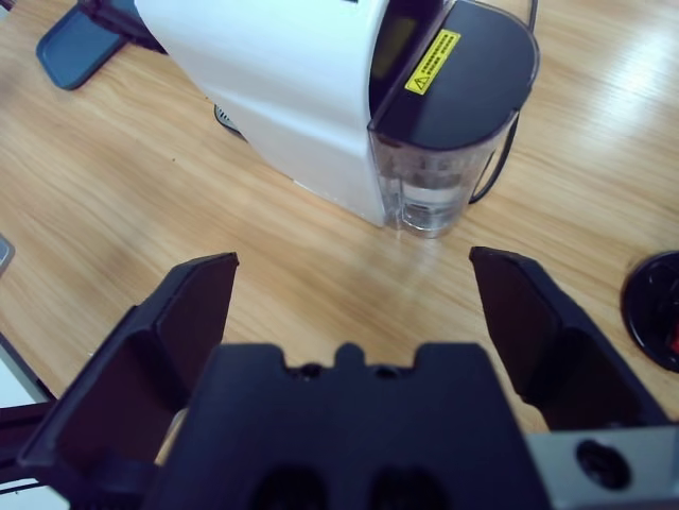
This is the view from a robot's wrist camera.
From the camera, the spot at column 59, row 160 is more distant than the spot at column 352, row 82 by 30.2 cm.
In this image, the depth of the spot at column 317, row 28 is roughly 15.6 cm.
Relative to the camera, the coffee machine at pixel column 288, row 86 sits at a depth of 19.7 cm.
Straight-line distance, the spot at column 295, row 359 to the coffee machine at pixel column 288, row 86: 25.3 cm.
